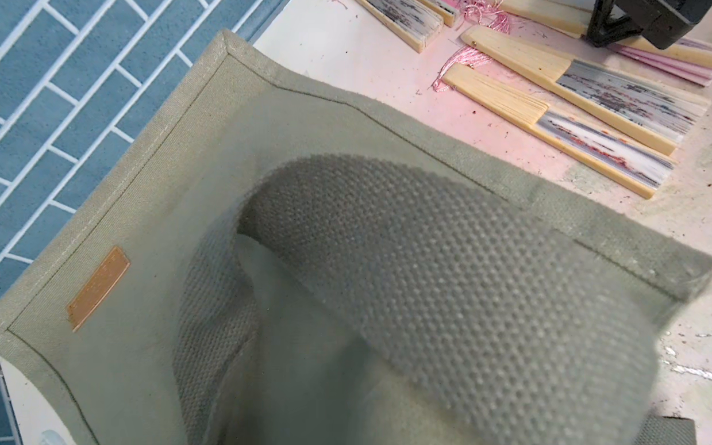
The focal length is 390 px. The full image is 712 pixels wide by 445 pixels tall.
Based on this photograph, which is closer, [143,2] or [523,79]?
[523,79]

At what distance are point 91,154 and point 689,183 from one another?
0.636m

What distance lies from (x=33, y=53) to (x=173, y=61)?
141mm

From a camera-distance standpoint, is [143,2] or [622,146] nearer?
[622,146]

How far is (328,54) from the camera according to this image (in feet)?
1.558

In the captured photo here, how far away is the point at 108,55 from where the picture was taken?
0.460 m

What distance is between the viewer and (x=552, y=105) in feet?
1.183

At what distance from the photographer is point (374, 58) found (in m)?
0.450

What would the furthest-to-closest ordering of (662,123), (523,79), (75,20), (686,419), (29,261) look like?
(29,261) → (75,20) → (523,79) → (662,123) → (686,419)

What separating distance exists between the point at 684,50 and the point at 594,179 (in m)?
0.124

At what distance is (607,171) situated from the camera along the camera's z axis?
32.3 cm

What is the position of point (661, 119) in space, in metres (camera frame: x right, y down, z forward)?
(0.246, -0.076, 0.321)

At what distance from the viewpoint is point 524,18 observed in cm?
40.1

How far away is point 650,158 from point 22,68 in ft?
1.982

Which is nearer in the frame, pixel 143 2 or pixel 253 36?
pixel 143 2

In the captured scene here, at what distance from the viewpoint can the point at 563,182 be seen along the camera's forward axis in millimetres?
335

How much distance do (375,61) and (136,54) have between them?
0.944 feet

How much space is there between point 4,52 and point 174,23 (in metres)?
0.171

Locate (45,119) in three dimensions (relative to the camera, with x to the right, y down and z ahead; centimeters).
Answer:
(-36.1, -11.1, 45.5)

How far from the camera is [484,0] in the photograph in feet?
1.371

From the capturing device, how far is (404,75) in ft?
1.401

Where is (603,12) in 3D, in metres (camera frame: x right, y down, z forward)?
(0.193, -0.152, 0.319)

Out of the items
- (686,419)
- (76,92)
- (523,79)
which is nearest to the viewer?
(686,419)
